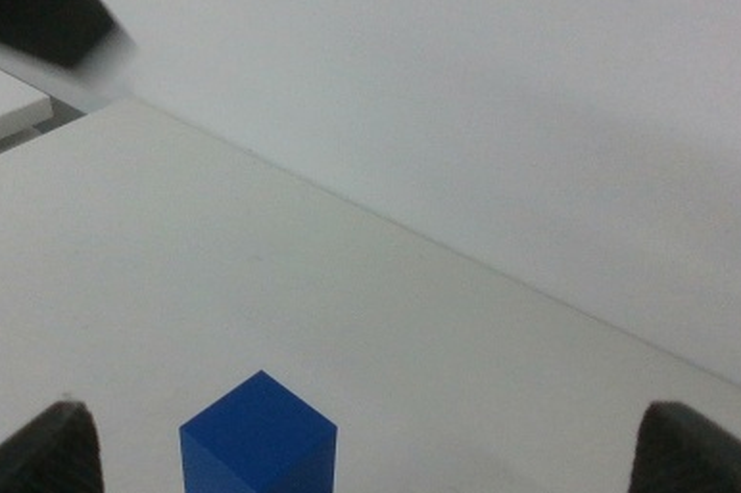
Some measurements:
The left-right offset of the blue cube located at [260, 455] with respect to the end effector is 3.3cm left.
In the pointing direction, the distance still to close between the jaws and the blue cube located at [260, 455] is 21.0cm.
